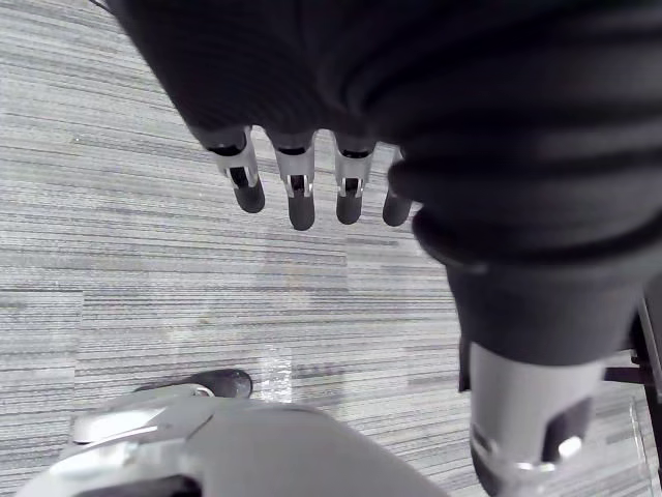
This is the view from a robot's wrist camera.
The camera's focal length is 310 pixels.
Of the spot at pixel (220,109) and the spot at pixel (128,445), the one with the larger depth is the spot at pixel (128,445).
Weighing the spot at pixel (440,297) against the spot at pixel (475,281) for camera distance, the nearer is the spot at pixel (475,281).
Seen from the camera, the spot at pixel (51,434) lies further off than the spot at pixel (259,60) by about 389 mm.
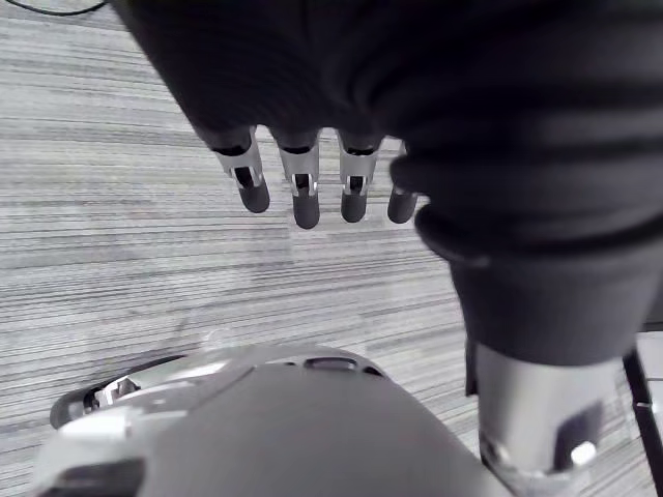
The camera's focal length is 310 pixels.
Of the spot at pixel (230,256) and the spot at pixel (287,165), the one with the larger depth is the spot at pixel (230,256).
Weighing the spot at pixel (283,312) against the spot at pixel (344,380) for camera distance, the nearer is the spot at pixel (344,380).
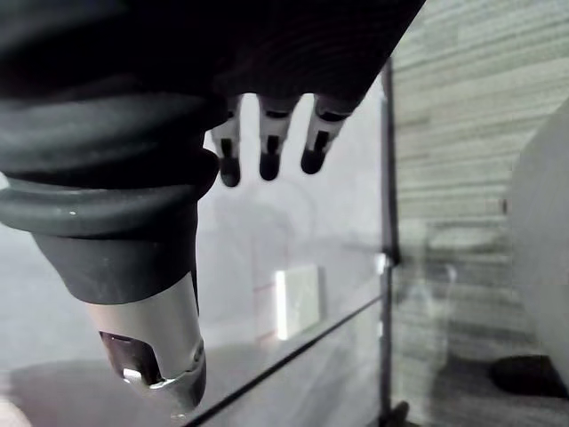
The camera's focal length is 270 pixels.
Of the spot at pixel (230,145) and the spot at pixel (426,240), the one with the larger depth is the spot at pixel (426,240).
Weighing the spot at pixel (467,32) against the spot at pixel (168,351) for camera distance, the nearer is the spot at pixel (168,351).
